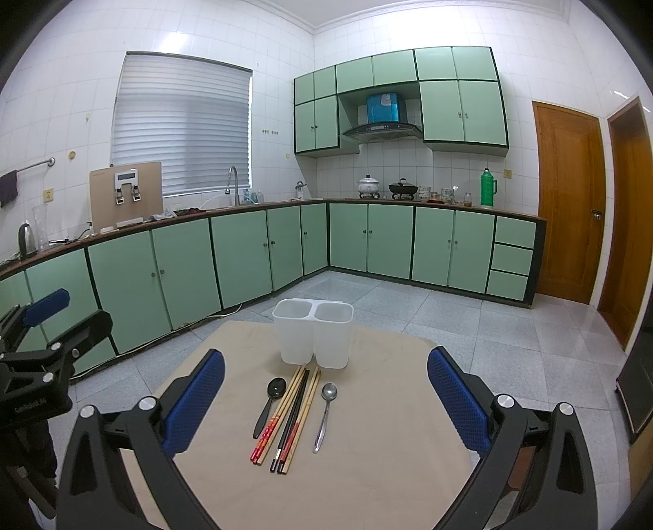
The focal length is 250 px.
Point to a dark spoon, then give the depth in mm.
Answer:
(267, 403), 388 mm

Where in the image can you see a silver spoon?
(324,413)

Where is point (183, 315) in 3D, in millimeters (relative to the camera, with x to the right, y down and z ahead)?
(-964, 257, 1471)

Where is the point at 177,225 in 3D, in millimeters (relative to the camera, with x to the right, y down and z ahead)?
(-931, -325, 1335)

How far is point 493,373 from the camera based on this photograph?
3.405 ft

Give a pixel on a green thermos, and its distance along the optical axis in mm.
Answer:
(486,188), 1649 mm

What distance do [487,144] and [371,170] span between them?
4.669 feet

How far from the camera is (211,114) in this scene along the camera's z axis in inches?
69.61

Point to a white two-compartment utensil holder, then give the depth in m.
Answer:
(313,336), 0.456 m

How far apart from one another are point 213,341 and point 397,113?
253.0cm

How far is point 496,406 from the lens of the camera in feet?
0.21

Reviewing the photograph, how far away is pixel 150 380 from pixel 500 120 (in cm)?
303.7

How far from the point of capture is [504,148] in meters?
1.48

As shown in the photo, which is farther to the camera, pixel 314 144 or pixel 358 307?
pixel 314 144

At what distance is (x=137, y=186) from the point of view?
3.944 feet

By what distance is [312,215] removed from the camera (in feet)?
7.87

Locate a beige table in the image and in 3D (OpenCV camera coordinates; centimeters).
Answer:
[388,468], at (8.3, 26.0, 25.9)

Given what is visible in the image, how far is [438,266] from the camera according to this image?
80.90 inches

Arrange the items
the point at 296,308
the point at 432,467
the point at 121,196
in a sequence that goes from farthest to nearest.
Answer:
the point at 121,196 > the point at 296,308 > the point at 432,467

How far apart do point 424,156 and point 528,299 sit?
5.754ft

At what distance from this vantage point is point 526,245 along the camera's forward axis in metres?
1.51

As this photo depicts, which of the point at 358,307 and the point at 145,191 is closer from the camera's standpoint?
the point at 145,191
